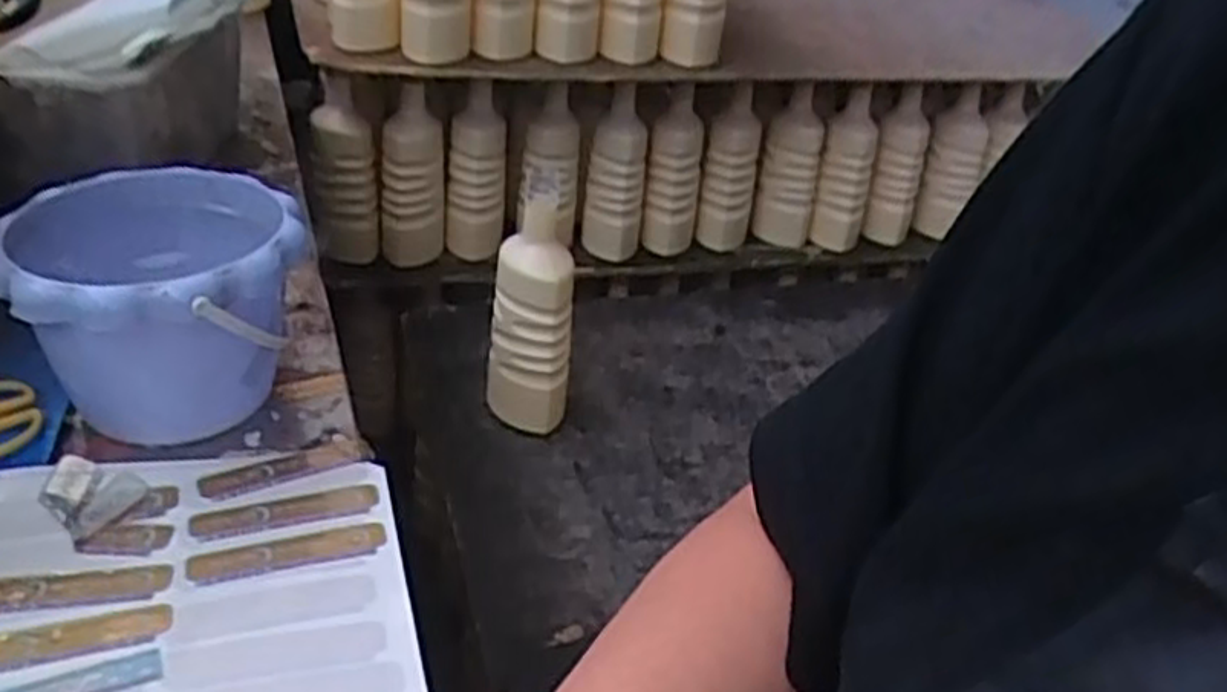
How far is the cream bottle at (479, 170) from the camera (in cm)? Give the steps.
Opposite edges: (479, 80), (473, 262)
Real size ≈ 22.9 cm
Apparent size = sqrt((479 - 473)^2 + (262 - 80)^2) = 182 px
Focal length ≈ 1050 px
Depth = focal length * real size / apparent size = 1050 * 22.9 / 182 = 132.1 cm
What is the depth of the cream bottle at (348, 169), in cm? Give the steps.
Opposite edges: (337, 73), (349, 263)
Real size ≈ 22.8 cm
Apparent size = sqrt((349 - 337)^2 + (263 - 73)^2) = 190 px
Depth = focal length * real size / apparent size = 1050 * 22.8 / 190 = 126.0 cm
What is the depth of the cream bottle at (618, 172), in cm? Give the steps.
Opposite edges: (627, 82), (608, 262)
Real size ≈ 24.0 cm
Apparent size = sqrt((627 - 608)^2 + (262 - 82)^2) = 181 px
Depth = focal length * real size / apparent size = 1050 * 24.0 / 181 = 139.2 cm
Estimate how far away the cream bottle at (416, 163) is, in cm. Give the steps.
Opposite edges: (412, 81), (412, 267)
Real size ≈ 22.5 cm
Apparent size = 267 - 81 = 186 px
Depth = focal length * real size / apparent size = 1050 * 22.5 / 186 = 127.0 cm
